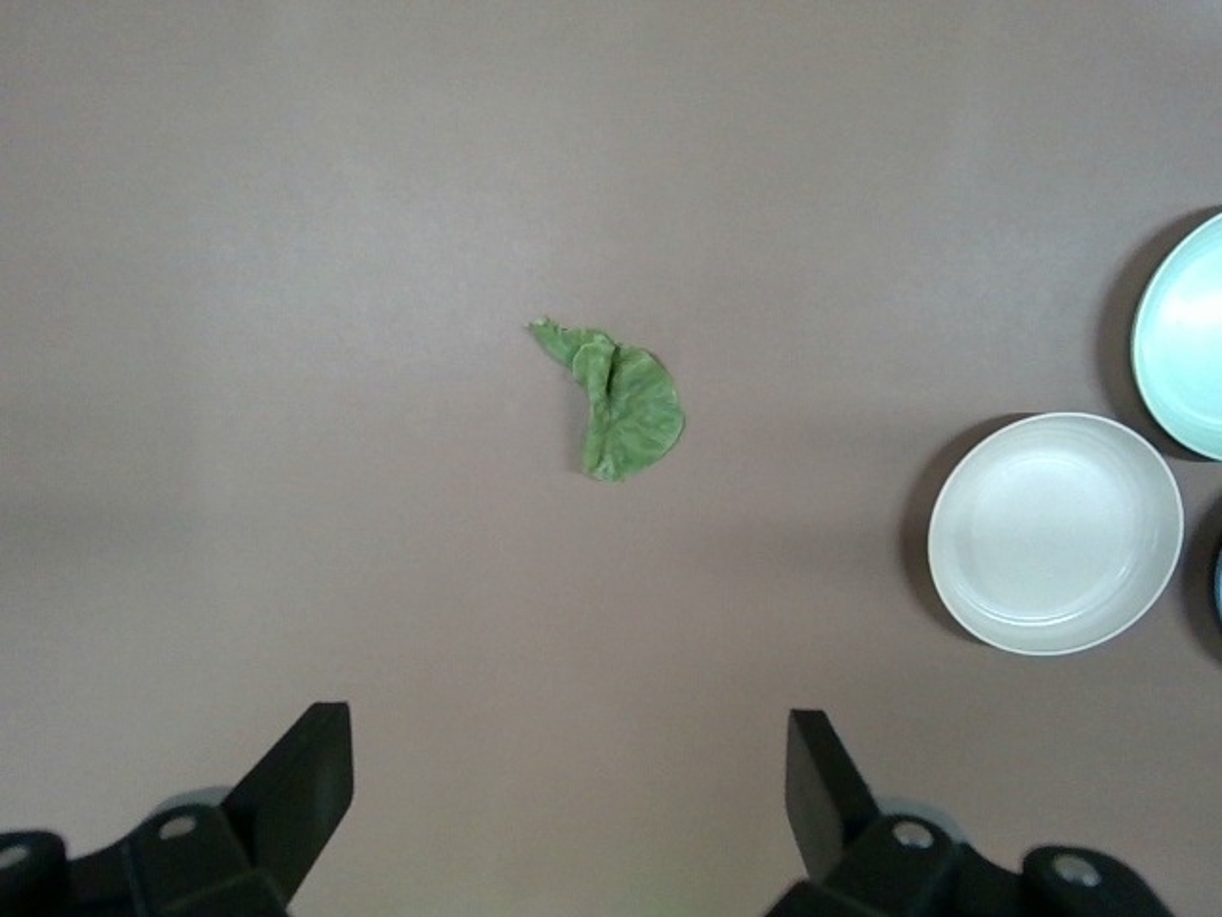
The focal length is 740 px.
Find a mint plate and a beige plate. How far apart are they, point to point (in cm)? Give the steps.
Mint plate: pixel (1188, 337), depth ≈ 56.9 cm
Beige plate: pixel (1054, 532), depth ≈ 59.7 cm
Gap across the image ≈ 17.7 cm
Depth gap = 59.7 − 56.9 = 2.8 cm
Straight-line distance = √(gap across the image² + depth gap²) = √(17.7² + 2.8²) = 17.9 cm
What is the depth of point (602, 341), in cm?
57.9
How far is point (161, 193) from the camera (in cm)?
58.2
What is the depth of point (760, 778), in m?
0.653
